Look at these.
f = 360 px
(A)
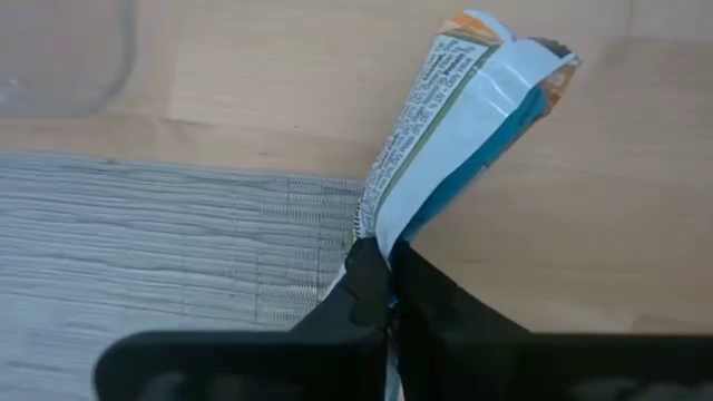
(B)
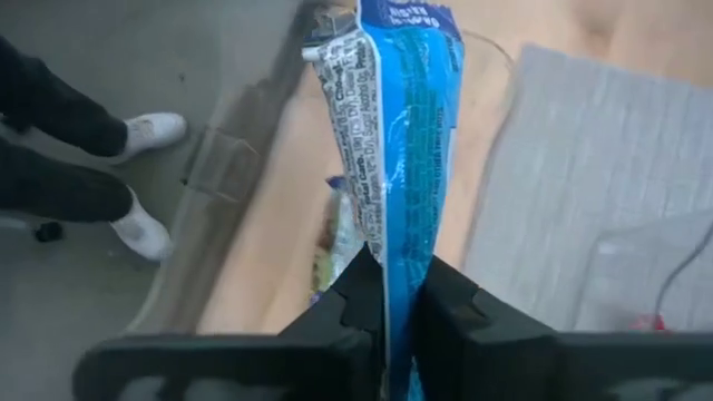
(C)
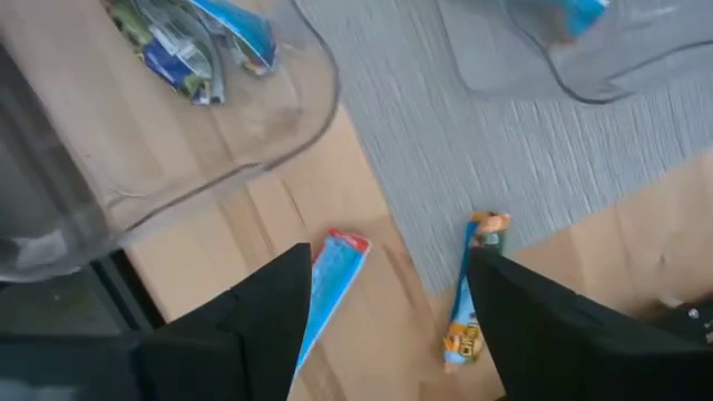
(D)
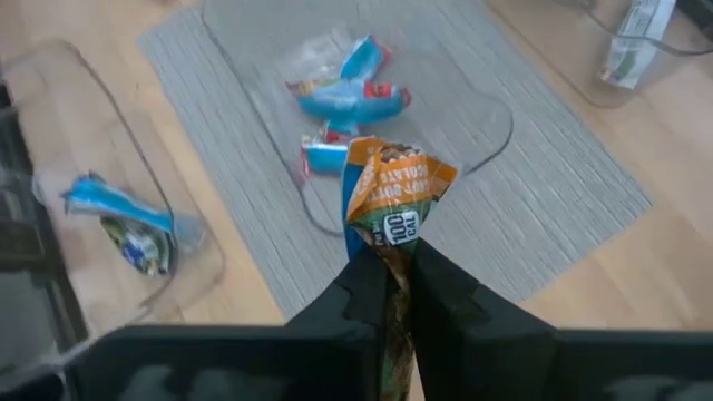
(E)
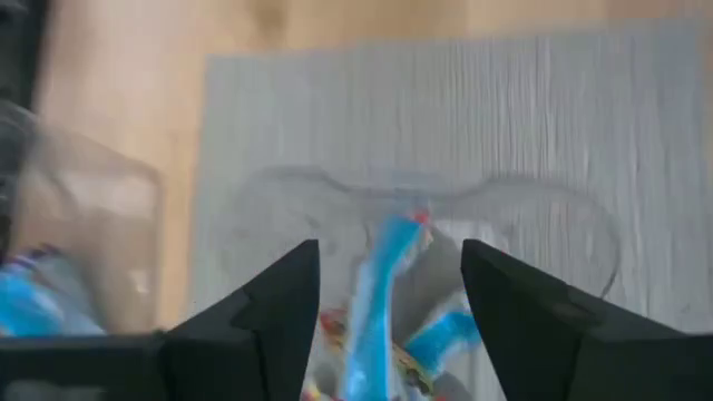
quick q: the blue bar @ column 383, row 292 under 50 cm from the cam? Yes.
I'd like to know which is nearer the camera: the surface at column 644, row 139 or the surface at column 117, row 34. Looks like the surface at column 644, row 139.
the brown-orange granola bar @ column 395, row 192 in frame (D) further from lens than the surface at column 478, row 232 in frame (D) No.
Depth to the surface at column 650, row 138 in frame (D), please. Around 35.2 cm.
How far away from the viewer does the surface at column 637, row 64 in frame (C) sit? I'd say 28.0 cm.
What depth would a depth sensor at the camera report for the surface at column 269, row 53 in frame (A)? That's 11.6 cm.
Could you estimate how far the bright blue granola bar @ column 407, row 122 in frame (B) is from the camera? Estimated at 7.0 cm.
